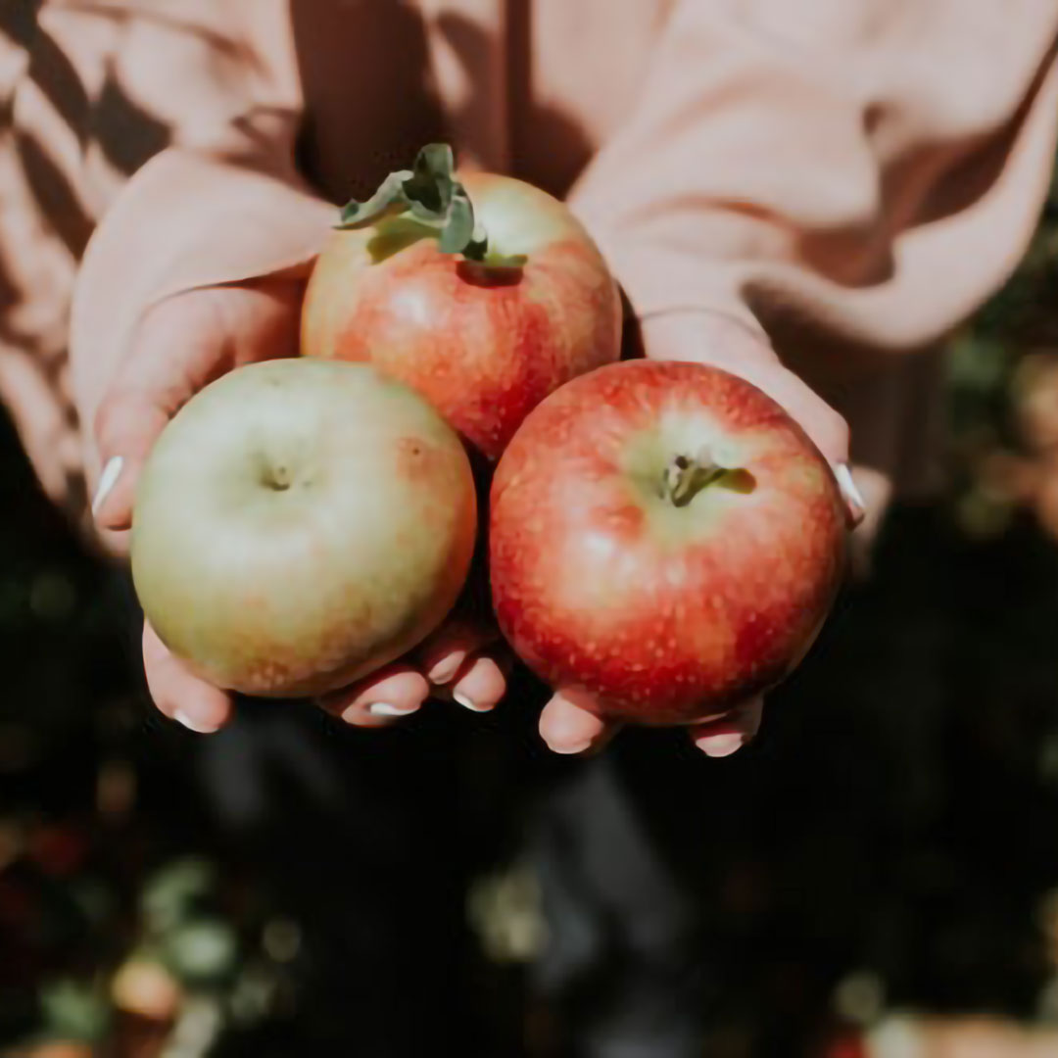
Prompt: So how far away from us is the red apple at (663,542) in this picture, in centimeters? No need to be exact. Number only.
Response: 48

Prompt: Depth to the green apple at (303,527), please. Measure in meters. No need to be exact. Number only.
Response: 0.47

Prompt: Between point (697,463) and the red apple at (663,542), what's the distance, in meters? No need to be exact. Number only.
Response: 0.02

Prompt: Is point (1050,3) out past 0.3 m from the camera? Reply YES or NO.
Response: YES

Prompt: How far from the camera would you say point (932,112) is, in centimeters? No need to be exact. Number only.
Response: 56

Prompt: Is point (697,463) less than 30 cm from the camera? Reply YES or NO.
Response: NO

